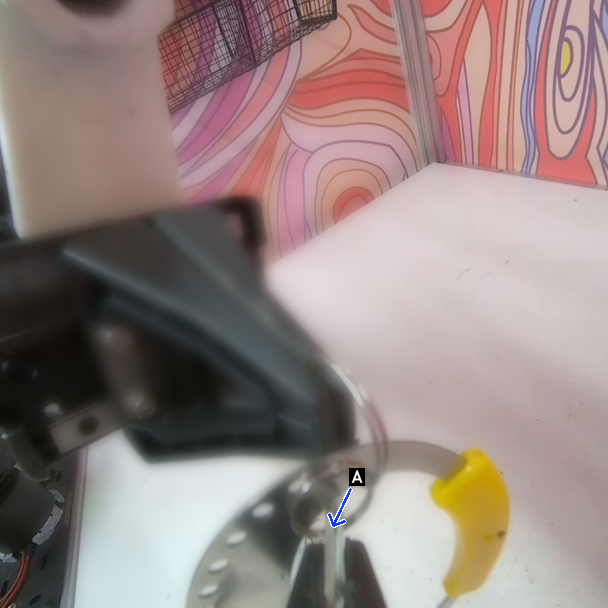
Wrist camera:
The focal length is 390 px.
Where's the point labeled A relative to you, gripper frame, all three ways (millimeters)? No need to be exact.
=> 3 mm right / 13 mm up / 0 mm back.
